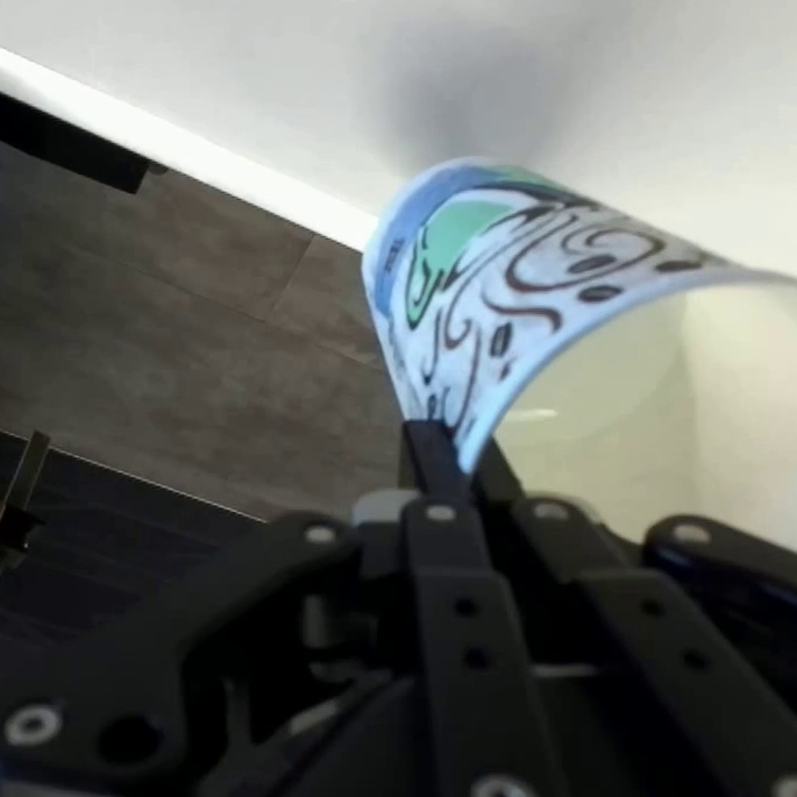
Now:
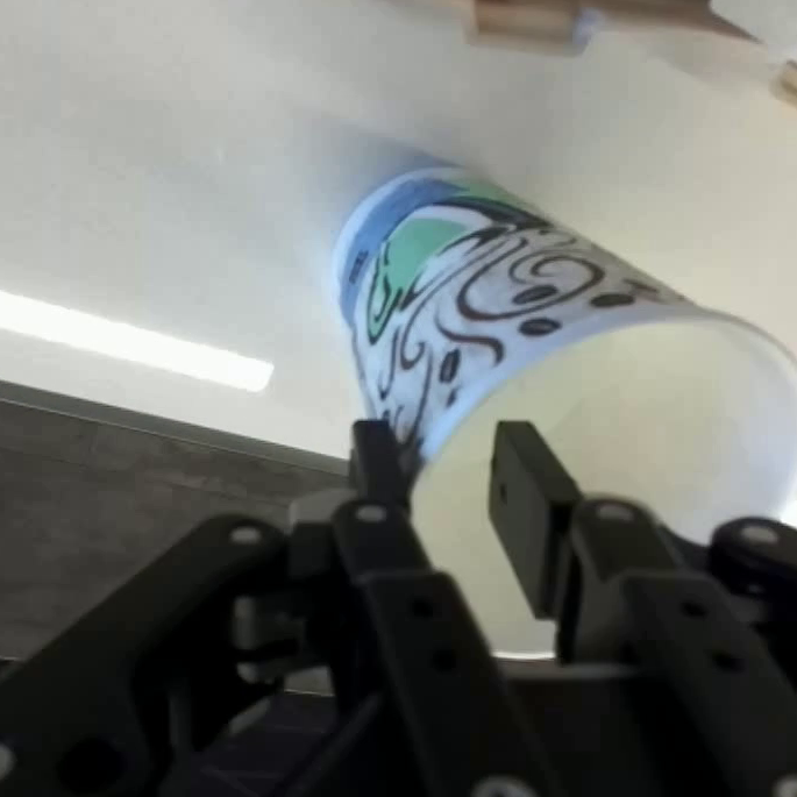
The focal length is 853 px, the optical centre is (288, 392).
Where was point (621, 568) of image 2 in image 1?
on the gripper
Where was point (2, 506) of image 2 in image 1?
[185, 347]
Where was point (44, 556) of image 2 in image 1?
[214, 401]
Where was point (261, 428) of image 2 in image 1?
hidden
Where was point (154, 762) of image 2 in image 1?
on the gripper
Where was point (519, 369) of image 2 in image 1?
moved
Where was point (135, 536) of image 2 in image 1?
[299, 399]
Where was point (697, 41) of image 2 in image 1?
out of view
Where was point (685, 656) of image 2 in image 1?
on the gripper
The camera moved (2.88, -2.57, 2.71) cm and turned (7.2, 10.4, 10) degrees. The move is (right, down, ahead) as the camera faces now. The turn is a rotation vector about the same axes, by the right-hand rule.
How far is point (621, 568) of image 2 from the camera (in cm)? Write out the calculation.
Same point in image 1: it moves with the camera, so can't triangulate
Depth ≈ 11.2 cm
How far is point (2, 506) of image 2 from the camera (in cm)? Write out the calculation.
Same point in image 1: (185, 347)
Lens distortion: small
Without the rotation = (185, 347) rotated by (-7.2, -10.4, -10) degrees = (26, 488)
Shift in x = 26 - 2 = 24 px
Pixels from centre = 26 - 288 = -262 px
Depth = (focal length × move right - pixels from centre × move ahead) / shift = (853 × 2.88 - (-262) × 2.71) / 24 = (2456.64 - (-710.02)) / 24 = 3166.66 / 24 = 131.9 cm
